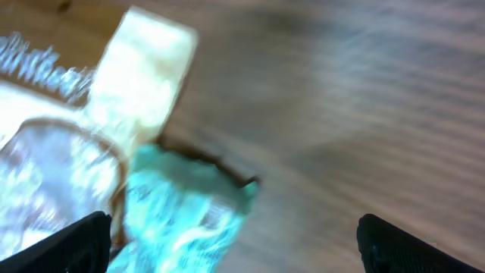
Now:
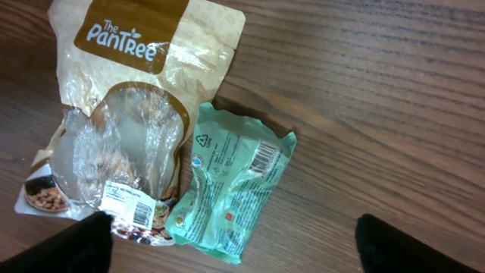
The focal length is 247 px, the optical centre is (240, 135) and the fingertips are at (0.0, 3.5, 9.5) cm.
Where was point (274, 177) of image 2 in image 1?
[229, 236]
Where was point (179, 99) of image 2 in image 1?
[111, 140]
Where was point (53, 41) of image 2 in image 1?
out of view
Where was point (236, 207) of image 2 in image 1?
[184, 268]
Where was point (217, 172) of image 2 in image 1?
[156, 231]
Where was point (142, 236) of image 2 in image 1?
out of view
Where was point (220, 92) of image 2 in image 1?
[167, 129]
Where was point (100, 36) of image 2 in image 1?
[3, 57]
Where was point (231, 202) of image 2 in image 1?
[177, 262]
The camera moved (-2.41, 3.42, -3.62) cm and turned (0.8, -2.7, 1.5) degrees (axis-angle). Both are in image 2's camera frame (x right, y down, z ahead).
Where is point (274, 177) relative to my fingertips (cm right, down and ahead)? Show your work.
Same point in image 1: (229, 236)
Lens distortion: small
Without the rotation = (229, 236) rotated by (-0.8, 2.7, -1.5) degrees = (243, 240)
Shift in y = 240 − 177 = 63 px
Pixels from centre = 240 − 135 = 105 px
Depth = (focal length × move down − pixels from centre × move ahead) ÷ shift = (247 × 3.42 − 105 × (-3.62)) ÷ 63 = (844.74 − (-380.1)) ÷ 63 = 1224.84 ÷ 63 = 19.4 cm
Right of the camera = (x − centre x) × depth ÷ focal length = (274 − 240) × 19.4 ÷ 247 = 2.7 cm
Down from the camera = (y − centre y) × depth ÷ focal length = (177 − 135) × 19.4 ÷ 247 = 3.3 cm
From the fingertips = (right, down, depth) − fingertips = (2.7, 3.3, 19.4) − (0.0, 3.5, 9.5) = (2.7, -0.2, 9.9) cm
Is that point where the fingertips would close? no
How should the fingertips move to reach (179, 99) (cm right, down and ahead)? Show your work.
Same point in image 1: (111, 140)
Lens distortion: small
Without the rotation = (111, 140) rotated by (-0.8, 2.7, -1.5) degrees = (126, 146)
Shift in x = 126 − 179 = -53 px
Pixels from centre = 126 − 240 = -114 px
Depth = (focal length × move right − pixels from centre × move ahead) ÷ shift = (247 × (-2.41) − (-114) × (-3.62)) ÷ (-53) = (-595.27 − 412.68) ÷ (-53) = -1007.95 ÷ (-53) = 19.0 cm
Right of the camera = (x − centre x) × depth ÷ focal length = (179 − 240) × 19.0 ÷ 247 = -4.7 cm
Down from the camera = (y − centre y) × depth ÷ focal length = (99 − 135) × 19.0 ÷ 247 = -2.8 cm
From the fingertips = (right, down, depth) − fingertips = (-4.7, -2.8, 19.0) − (0.0, 3.5, 9.5) = (-4.7, -6.3, 9.5) cm
Is that point where the fingertips would close? no
